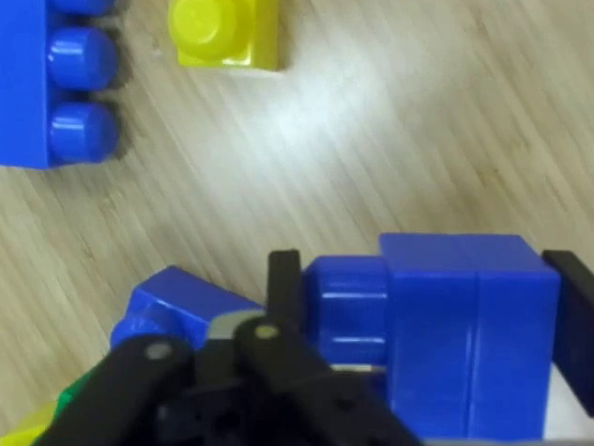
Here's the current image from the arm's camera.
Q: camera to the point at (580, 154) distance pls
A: 274mm
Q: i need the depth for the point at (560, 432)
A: 294mm
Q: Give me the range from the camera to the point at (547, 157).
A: 277mm
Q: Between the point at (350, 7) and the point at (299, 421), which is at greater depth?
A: the point at (350, 7)
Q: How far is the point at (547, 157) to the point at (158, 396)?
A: 218mm
